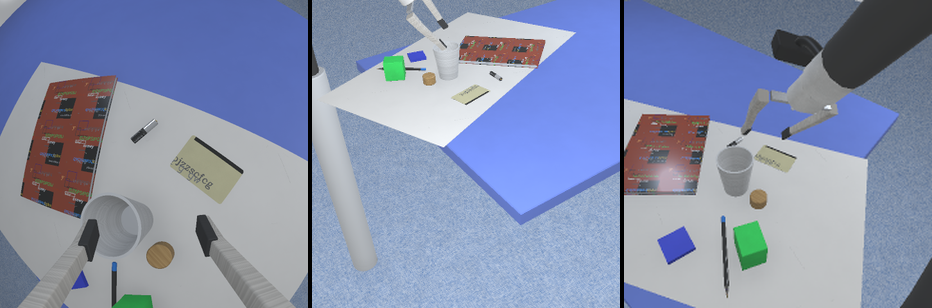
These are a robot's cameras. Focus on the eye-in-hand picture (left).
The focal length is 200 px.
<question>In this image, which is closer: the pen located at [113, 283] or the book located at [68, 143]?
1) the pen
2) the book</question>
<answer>1)</answer>
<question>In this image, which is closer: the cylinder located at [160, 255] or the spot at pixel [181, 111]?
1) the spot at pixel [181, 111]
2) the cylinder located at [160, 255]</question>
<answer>2)</answer>
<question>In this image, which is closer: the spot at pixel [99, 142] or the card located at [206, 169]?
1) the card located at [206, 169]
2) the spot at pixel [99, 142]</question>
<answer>1)</answer>
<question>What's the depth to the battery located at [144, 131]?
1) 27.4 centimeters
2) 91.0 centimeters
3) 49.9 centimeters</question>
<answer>1)</answer>
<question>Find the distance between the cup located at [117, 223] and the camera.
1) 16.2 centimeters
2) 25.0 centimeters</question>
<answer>2)</answer>
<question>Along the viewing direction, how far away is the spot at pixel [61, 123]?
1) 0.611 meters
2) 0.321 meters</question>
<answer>2)</answer>
